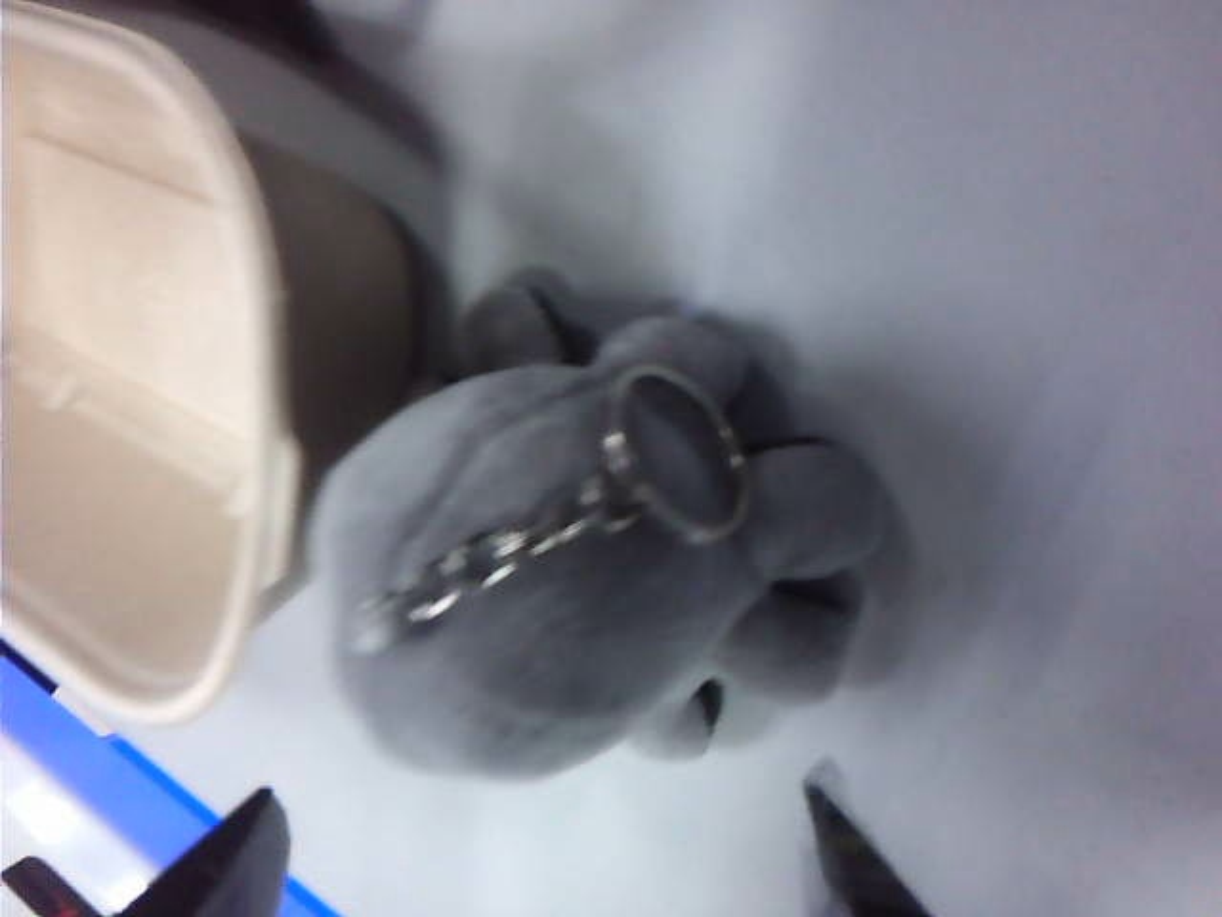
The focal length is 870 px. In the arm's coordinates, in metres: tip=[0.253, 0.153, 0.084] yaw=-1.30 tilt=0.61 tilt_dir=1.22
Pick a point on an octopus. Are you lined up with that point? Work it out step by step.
Octopus: pixel (556, 612)
Where the gripper would land, going straight down: (601, 741)
Gap right in the image ~ -0.004 m
Gap up in the image ~ 0.018 m
Image right, in the arm's axes = (cos(yaw), sin(yaw)) = (cos(-1.30), sin(-1.30)) = (0.267, -0.964)
Image up, in the arm's axes = (-sin(yaw), cos(yaw)) = (0.964, 0.267)
Move = gap right * image right + gap up * image up = -0.004 * (0.267, -0.964) + 0.018 * (0.964, 0.267) = (0.016, 0.009) m
New position = tip + move = (0.253, 0.153) + (0.016, 0.009) = (0.269, 0.162) m
Length of the move = sqrt(0.016**2 + 0.009**2) = 0.018 m
Lined up (within 0.02 m)? 0.018 < 0.02, so yes
